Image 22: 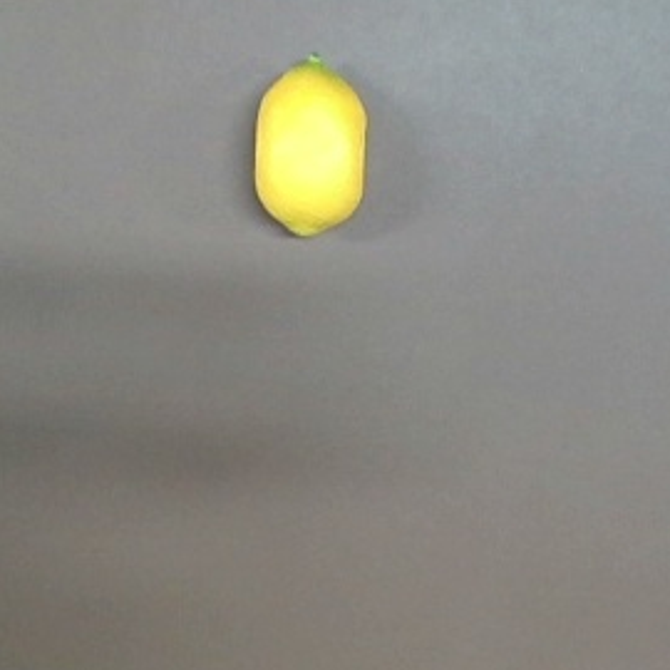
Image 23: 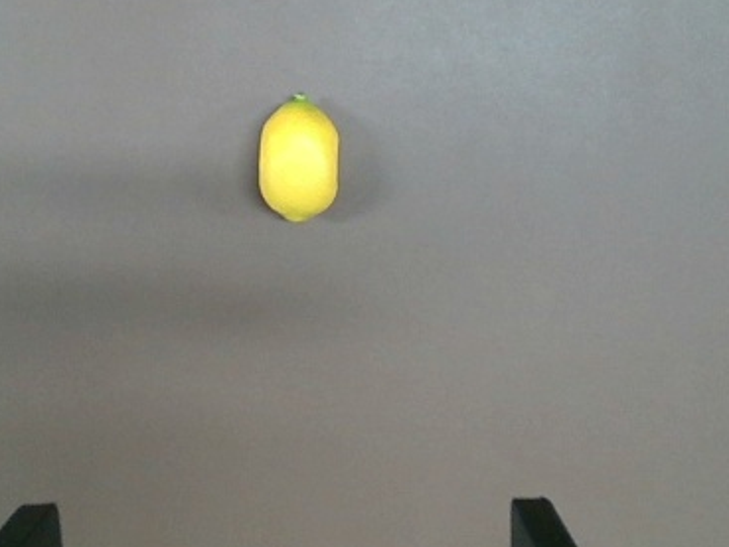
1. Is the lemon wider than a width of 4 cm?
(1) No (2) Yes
(2)
